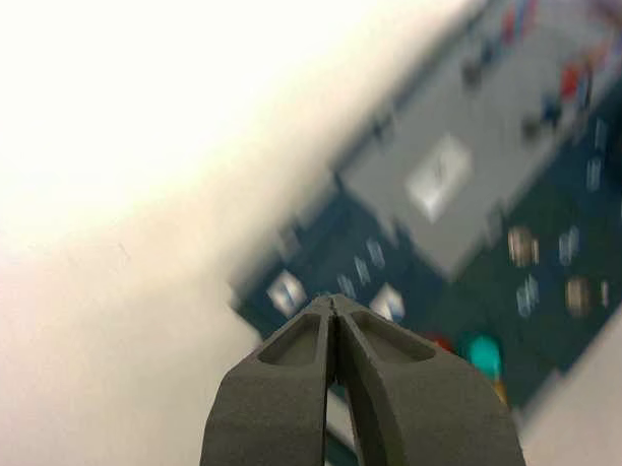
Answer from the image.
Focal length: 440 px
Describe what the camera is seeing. Dark gripper fingers are at the bottom of the frame, in front of a blurry dark and grey panel-like area dotted with small coloured and pale shapes, with a bright pale surface to the left.
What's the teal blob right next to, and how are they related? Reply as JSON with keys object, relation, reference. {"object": "teal blob", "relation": "next to", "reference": "red blob"}
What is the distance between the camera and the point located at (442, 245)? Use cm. 29.6 centimeters
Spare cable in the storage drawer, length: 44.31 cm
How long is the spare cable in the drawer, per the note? The spare cable is 44.31 cm long.
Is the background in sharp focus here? No, the background is quite blurry.
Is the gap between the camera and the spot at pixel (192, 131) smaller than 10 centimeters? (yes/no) no
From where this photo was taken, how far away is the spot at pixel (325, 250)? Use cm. 28.6 centimeters
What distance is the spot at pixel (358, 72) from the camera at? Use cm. 30.3 centimeters
